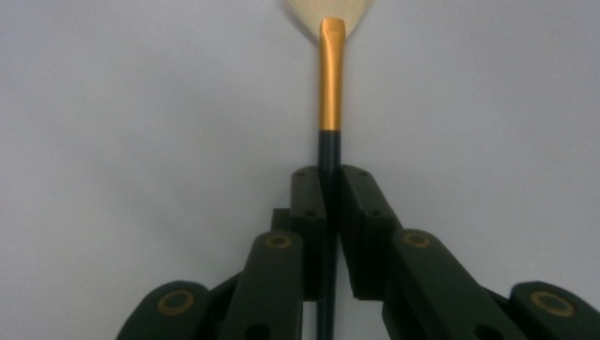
What's the depth of the spot at pixel (169, 247) in this frame? Reply in plain English.
Judging by eye, the spot at pixel (169, 247) is 117 mm from the camera.
Could you estimate how far the spot at pixel (150, 71) is from the camera? Reply in plain English.
Seen from the camera, the spot at pixel (150, 71) lies at a depth of 109 mm.
What distance separates the spot at pixel (142, 97) from the camera? Reply in plain English.
The z-distance from the camera to the spot at pixel (142, 97) is 110 mm.
is the camera less than 200 mm away from the spot at pixel (269, 160)
Return a boolean.
True
140 mm: is the spot at pixel (179, 152) farther than that from the camera? Return a boolean.
False
Check whether the distance from the camera to the spot at pixel (406, 44) exceeds 200 mm. Return a boolean.
False
